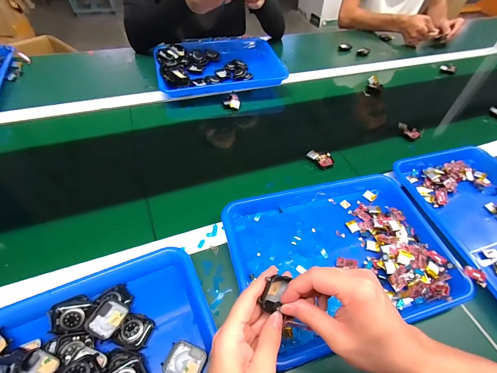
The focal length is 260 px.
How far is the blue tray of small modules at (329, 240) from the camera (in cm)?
40.5
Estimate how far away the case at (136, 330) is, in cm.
31.6
